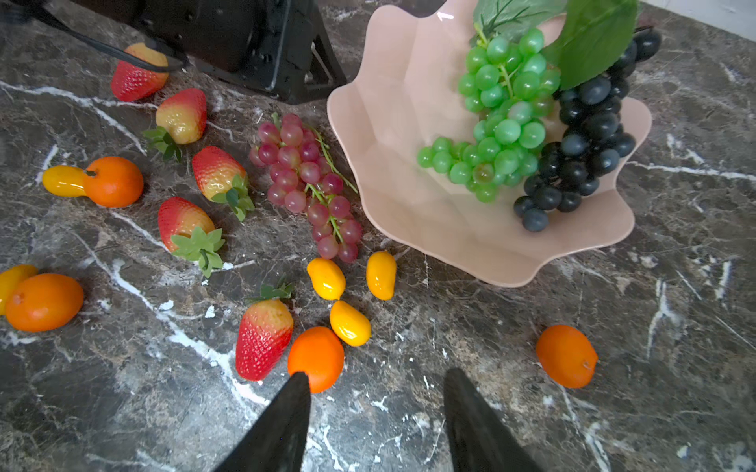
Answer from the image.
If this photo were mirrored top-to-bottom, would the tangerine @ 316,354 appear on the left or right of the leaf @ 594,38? Left.
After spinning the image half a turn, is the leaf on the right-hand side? No.
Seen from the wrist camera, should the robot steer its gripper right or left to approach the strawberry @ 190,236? Left.
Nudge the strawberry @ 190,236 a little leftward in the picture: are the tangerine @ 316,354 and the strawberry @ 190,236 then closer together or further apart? Further apart.
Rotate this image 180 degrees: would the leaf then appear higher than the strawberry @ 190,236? No.
